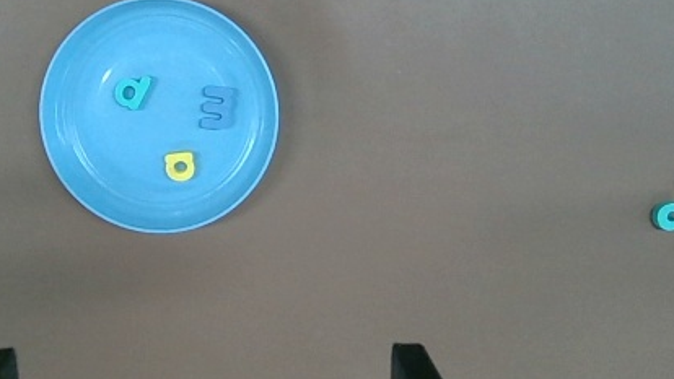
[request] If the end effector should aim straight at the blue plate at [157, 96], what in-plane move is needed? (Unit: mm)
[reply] 68 to the left; 48 up
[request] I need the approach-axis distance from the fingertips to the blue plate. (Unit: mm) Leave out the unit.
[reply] 382
